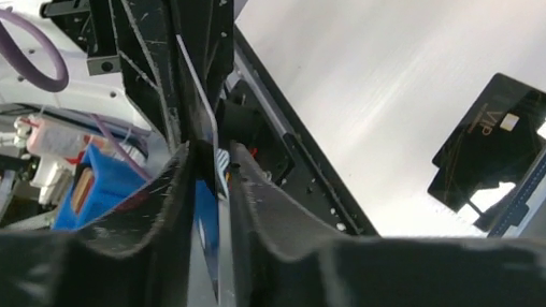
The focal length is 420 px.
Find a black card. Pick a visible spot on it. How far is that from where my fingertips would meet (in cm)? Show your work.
Where the fingertips would meet: at (212, 153), depth ≈ 14.9 cm
Black card: at (511, 121), depth ≈ 29.3 cm
Forward = object depth − fingertip depth = 29.3 − 14.9 = 14.4 cm
Right of the fingertips ≈ 20.6 cm
Down from the fingertips ≈ -0.2 cm
Distance = √(forward² + right² + down²) = √(14.4² + 20.6² + (-0.2)²) = 25.1 cm
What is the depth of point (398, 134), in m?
0.37
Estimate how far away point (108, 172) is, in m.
0.72
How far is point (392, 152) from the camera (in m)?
0.37
